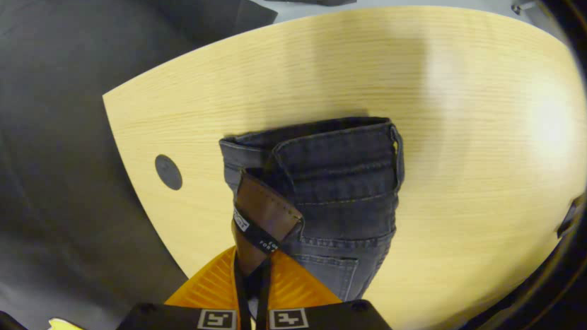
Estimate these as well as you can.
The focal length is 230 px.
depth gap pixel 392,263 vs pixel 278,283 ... 11.2 cm.
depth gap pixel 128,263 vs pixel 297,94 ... 18.1 cm.
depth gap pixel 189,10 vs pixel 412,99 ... 28.9 cm.
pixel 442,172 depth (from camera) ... 15.9 cm.
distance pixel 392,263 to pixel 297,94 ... 21.8 cm.
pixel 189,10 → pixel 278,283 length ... 68.6 cm.
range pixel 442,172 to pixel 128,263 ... 56.1 cm.
